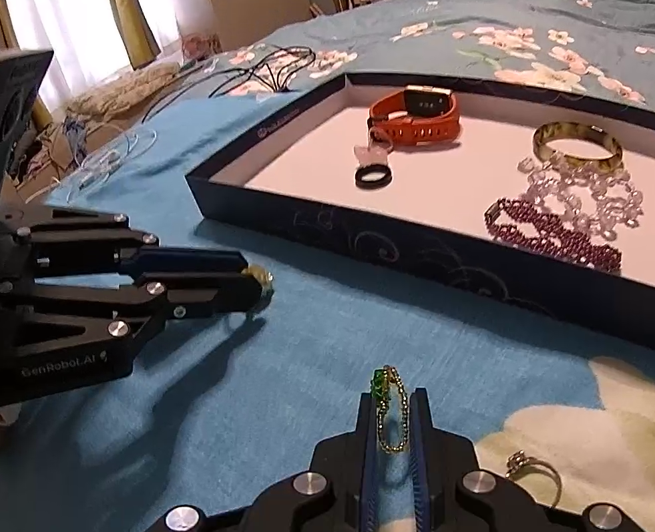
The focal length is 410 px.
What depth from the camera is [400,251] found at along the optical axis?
175mm

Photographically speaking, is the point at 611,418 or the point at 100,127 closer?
the point at 611,418

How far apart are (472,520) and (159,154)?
0.407 m

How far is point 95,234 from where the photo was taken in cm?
17.2

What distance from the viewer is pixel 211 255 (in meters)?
0.187

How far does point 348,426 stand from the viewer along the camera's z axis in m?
0.136

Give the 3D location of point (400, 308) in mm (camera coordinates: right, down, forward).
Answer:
(31, 18, 170)

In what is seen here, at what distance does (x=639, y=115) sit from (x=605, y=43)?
30.01 inches

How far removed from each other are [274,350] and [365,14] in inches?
53.72

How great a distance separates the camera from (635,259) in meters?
0.154

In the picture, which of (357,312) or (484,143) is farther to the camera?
(484,143)

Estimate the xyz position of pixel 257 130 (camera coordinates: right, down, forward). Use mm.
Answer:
(-53, -99, 288)

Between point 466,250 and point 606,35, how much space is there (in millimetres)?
1057

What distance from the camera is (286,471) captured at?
0.422 feet

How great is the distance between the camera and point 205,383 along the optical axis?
0.166m

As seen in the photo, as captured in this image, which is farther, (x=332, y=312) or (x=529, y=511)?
(x=332, y=312)

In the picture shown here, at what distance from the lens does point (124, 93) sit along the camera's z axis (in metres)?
1.895
